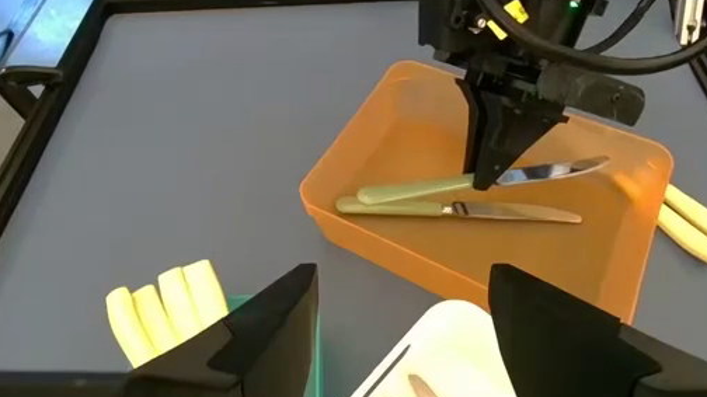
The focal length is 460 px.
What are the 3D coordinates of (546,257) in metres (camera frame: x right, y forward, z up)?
(0.168, 0.391, -0.051)

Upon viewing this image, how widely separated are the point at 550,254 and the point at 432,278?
0.117m

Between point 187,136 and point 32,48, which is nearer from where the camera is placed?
point 187,136

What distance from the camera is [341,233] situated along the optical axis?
0.381 metres

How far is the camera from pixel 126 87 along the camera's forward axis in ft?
1.787

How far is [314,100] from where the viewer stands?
51.3 centimetres

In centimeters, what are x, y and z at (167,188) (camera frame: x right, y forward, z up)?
(-18.7, 46.0, 1.0)

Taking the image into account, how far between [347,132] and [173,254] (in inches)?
7.66

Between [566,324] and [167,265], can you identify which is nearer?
[566,324]

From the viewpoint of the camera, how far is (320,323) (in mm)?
374

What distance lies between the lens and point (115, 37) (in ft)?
1.970

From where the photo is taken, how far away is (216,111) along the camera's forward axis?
1.684 ft

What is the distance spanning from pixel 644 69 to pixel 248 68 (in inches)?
17.26

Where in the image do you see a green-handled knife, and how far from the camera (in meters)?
(414, 194), 0.415 meters

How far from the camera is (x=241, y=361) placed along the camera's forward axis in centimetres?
6.1

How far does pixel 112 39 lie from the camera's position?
23.51 inches

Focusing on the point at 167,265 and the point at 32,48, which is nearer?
the point at 167,265

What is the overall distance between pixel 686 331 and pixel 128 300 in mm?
417
